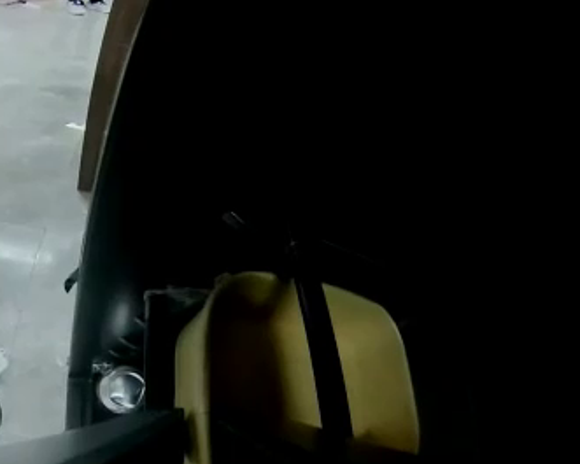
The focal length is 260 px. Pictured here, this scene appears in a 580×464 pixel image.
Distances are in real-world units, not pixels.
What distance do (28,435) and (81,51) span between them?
193.3 centimetres

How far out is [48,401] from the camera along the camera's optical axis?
0.382 metres

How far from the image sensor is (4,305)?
0.409 m

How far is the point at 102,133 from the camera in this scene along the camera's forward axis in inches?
24.63

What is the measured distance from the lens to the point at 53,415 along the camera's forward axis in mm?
374

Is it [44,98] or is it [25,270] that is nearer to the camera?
[25,270]

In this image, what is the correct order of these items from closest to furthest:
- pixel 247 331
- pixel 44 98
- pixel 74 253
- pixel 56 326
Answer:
pixel 247 331, pixel 56 326, pixel 74 253, pixel 44 98

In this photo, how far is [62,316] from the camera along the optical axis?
1.688 feet

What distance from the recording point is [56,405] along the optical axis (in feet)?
1.292

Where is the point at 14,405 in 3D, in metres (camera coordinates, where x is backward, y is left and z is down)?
(-0.317, 0.632, 0.415)

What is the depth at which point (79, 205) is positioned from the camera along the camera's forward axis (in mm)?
711

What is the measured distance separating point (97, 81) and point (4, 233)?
53.4cm

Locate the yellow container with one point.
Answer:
[291,354]

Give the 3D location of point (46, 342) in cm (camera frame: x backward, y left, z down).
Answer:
(-45.1, 61.7, 28.0)

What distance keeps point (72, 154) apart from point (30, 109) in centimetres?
34.8

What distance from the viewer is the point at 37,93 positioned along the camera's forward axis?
0.799 m

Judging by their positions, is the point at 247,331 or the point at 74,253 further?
the point at 74,253

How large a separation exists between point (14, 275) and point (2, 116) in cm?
75.0
